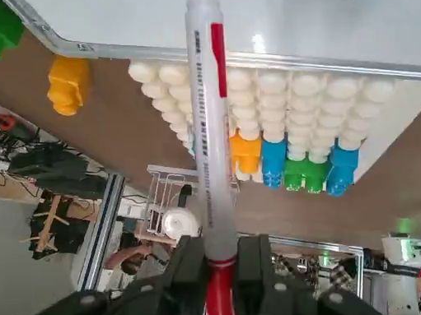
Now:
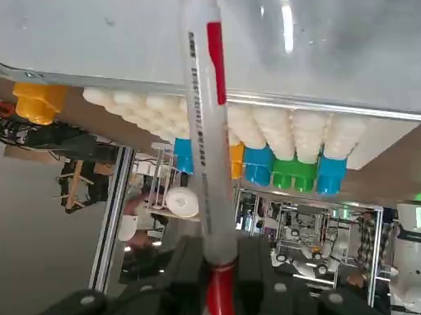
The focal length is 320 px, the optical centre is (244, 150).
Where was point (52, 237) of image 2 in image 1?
[5, 296]
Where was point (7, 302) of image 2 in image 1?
out of view
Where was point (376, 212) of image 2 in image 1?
[357, 257]
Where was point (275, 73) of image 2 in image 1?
[326, 28]
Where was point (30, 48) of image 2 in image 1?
[100, 10]
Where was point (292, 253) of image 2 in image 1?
hidden
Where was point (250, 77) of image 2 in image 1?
[302, 36]
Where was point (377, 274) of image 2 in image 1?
out of view
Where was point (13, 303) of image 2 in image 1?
out of view
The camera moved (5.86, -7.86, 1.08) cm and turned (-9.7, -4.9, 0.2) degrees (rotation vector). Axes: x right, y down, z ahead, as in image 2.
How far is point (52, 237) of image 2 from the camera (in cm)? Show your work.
Same point in image 1: (5, 296)
Lens distortion: small
Without the rotation = (5, 296) rotated by (9.7, 4.9, -0.2) degrees = (57, 229)
Parallax in y = 229 - 237 = -8 px, too small to triangulate
Depth by eye: about 357.7 cm
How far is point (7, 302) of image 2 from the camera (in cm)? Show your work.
Same point in image 1: out of view, so can't triangulate
Depth by eye: about 334.3 cm
